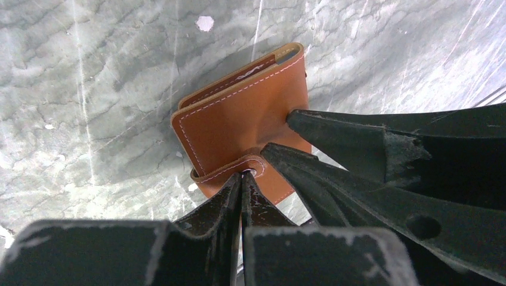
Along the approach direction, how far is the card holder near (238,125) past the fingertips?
10 millimetres
